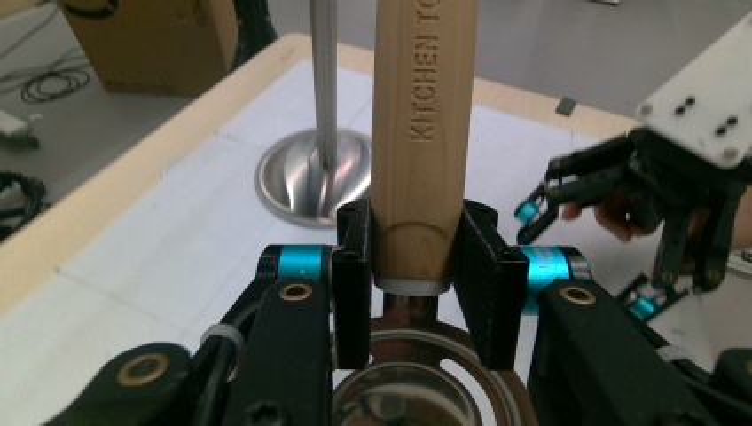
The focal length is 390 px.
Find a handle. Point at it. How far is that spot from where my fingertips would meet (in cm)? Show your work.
Where the fingertips would meet: pixel (408, 238), depth ≈ 11.4 cm
Handle: pixel (423, 134), depth ≈ 7.6 cm
Forward = object depth − fingertip depth = 7.6 − 11.4 = -3.8 cm
Right of the fingertips ≈ 0.0 cm
Down from the fingertips ≈ -2.3 cm
Distance = √(forward² + right² + down²) = √((-3.8)² + 0.0² + (-2.3)²) = 4.4 cm
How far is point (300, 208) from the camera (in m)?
0.364
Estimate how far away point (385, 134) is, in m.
0.077
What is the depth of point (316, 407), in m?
0.045
